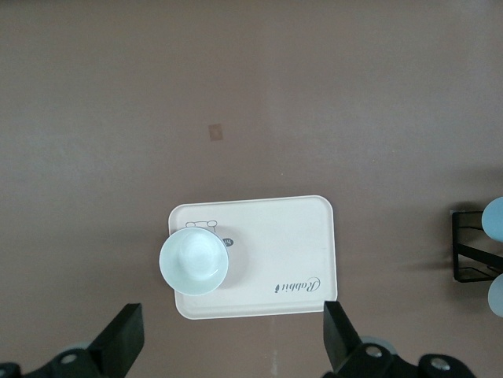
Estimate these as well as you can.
To line up with the light blue cup located at column 194, row 257, the gripper must shift left.
Depth-wise, along the approach, the tray located at column 278, row 239 lies in front of the fingers by 0.406m.
Measured along the approach axis, the fingertips are short of the light blue cup located at column 194, row 257 by 0.392m.
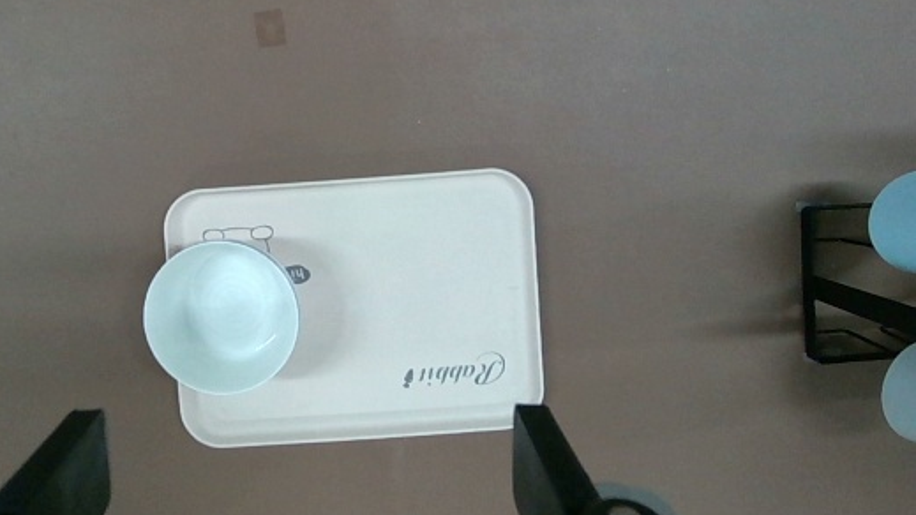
To line up with the light blue cup located at column 219, row 307, the gripper must shift left.
Depth-wise, along the approach, the light blue cup located at column 219, row 307 lies in front of the fingers by 0.392m.
Measured along the approach axis, the fingertips are short of the tray located at column 412, row 268 by 0.406m.
